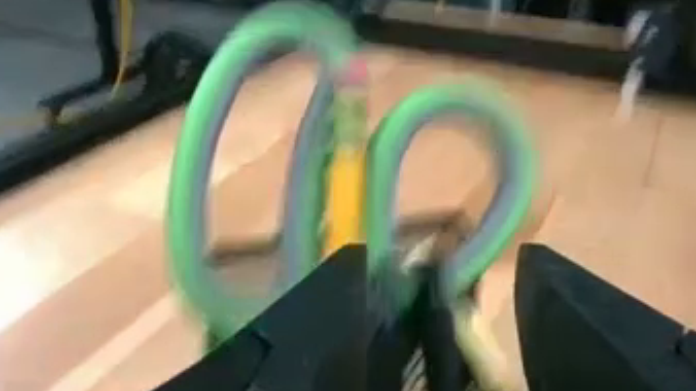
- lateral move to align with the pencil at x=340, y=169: left 0.017 meters
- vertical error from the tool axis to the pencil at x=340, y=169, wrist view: up 0.008 meters
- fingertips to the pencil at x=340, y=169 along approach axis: 0.031 meters
